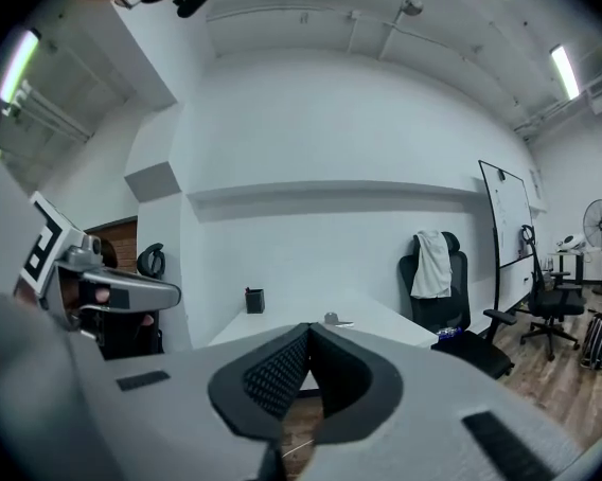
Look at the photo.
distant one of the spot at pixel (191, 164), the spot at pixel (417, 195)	The spot at pixel (417, 195)
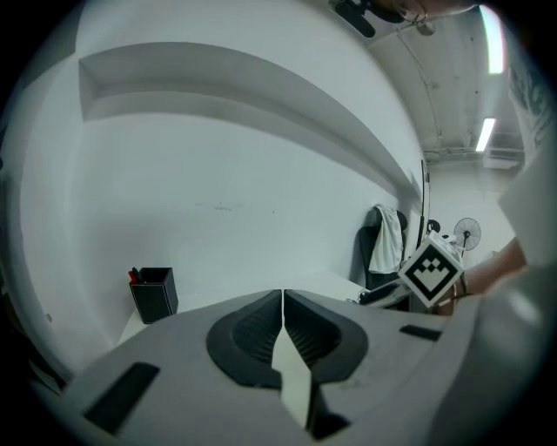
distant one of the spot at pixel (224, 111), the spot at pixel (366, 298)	The spot at pixel (224, 111)
